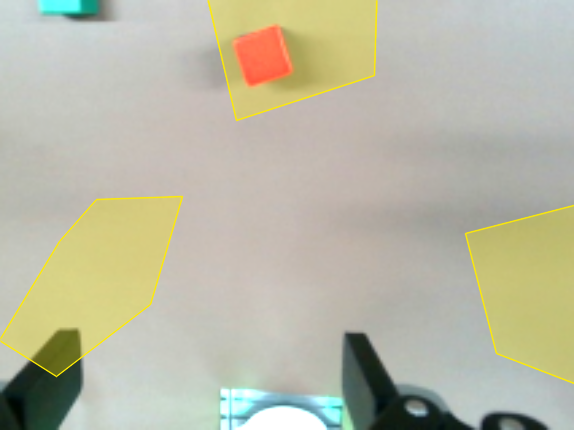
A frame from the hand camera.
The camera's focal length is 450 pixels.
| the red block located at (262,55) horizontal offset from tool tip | right 31 mm |
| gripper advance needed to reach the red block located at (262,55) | 341 mm |
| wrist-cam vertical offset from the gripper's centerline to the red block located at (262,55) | up 159 mm |
